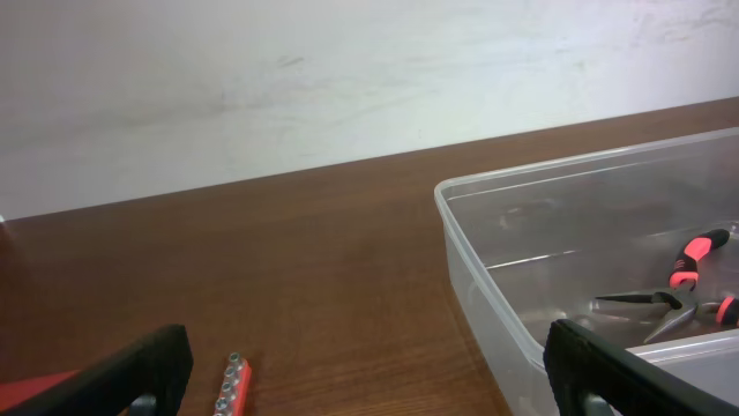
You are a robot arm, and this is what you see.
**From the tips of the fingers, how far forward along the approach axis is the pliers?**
156mm

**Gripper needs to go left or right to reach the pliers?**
right

